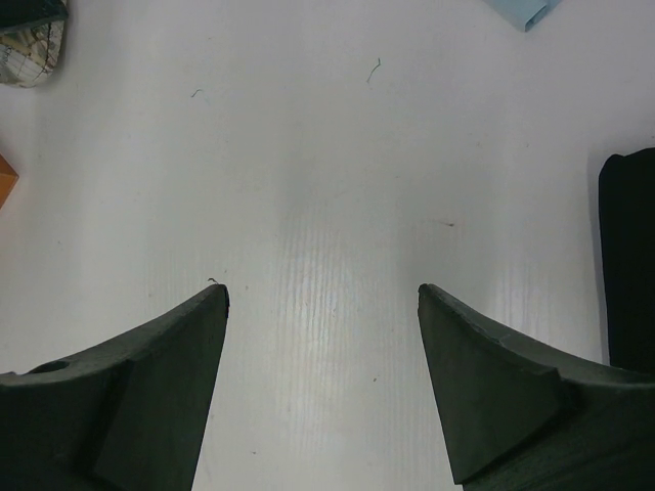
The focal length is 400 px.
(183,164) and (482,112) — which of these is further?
(183,164)

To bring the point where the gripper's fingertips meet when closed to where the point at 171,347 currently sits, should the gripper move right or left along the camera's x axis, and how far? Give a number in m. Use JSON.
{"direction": "left", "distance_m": 0.035}

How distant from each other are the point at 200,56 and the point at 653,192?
29.9cm

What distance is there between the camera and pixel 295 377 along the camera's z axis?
0.27 m

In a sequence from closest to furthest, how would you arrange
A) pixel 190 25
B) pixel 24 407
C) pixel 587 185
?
1. pixel 24 407
2. pixel 587 185
3. pixel 190 25

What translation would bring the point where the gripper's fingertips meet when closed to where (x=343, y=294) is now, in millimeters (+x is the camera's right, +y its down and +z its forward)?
(12, 14, 111)

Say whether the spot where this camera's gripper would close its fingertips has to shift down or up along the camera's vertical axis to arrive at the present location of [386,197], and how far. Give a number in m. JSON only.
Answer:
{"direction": "up", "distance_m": 0.048}

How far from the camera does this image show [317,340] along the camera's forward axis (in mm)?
266

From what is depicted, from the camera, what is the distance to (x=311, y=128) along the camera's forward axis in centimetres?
26.9

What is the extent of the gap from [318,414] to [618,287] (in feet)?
0.63

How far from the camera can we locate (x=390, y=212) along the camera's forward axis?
0.25 m

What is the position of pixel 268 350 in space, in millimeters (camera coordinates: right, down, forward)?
(-41, 72, 276)

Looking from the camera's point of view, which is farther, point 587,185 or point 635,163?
point 587,185

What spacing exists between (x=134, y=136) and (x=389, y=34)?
20.8 cm

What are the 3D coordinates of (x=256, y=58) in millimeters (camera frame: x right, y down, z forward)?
(-51, -134, 283)

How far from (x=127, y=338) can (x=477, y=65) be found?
9.34 inches

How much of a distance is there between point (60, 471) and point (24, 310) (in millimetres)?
368

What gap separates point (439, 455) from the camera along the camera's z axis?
0.792 feet

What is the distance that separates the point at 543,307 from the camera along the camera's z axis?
0.738 feet

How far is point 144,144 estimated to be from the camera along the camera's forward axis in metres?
0.31

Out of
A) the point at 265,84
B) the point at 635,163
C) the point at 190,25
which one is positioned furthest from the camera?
the point at 190,25

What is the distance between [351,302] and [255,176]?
0.11 metres

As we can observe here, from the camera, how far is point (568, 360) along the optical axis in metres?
0.08

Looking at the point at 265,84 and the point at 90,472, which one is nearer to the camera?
the point at 90,472

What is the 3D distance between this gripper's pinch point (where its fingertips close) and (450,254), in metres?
0.12

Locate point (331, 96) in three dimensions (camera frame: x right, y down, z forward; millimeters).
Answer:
(2, -100, 265)

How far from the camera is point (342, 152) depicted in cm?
26.2
